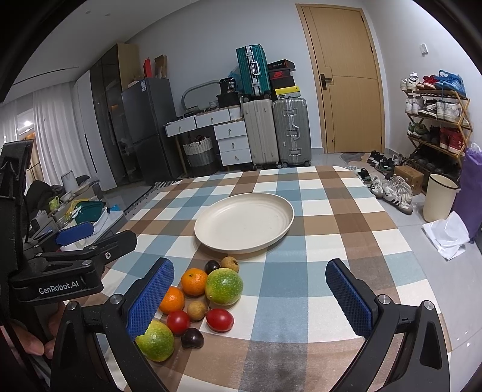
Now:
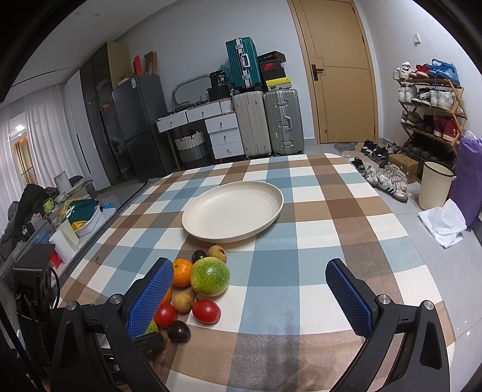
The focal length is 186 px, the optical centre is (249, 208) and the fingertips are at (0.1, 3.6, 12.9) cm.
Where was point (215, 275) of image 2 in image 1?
[230, 285]
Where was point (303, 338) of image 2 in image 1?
[311, 345]
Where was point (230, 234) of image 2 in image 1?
[242, 246]
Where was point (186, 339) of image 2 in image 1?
[199, 345]
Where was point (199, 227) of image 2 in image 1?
[211, 237]
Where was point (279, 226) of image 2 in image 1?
[289, 238]
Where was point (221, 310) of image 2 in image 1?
[234, 319]
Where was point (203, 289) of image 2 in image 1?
[218, 299]
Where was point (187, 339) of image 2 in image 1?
[200, 345]
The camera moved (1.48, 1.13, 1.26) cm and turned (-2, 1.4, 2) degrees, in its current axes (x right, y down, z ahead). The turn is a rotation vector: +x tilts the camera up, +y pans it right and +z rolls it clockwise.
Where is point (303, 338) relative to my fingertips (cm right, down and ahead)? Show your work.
Match in image 1: (311, 345)
Lens distortion: too large to triangulate
Depth by eye ≈ 16.4 cm
Right of the camera ≈ 6.0 cm
Down from the camera ≈ 14.4 cm
From the fingertips = (right, down, depth) − fingertips = (6.0, 14.4, 16.4) − (0.1, 3.6, 12.9) = (5.9, 10.8, 3.5) cm
Between the fingers? no
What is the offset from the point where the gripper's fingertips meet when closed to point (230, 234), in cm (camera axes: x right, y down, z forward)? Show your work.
Match in image 1: (242, 246)
Lens distortion: small
Without the rotation = (242, 246) rotated by (2, -1.4, -2) degrees = (239, 240)
Shift in x = 239 − 230 = 9 px, too small to triangulate
Depth by eye ≈ 34.1 cm
Right of the camera = (x − centre x) × depth / focal length = (230 − 249) × 34.1 / 186 = -3.5 cm
Down from the camera = (y − centre y) × depth / focal length = (234 − 208) × 34.1 / 186 = 4.8 cm
From the fingertips = (right, down, depth) − fingertips = (-3.5, 4.8, 34.1) − (0.1, 3.6, 12.9) = (-3.6, 1.2, 21.2) cm
Between the fingers? no
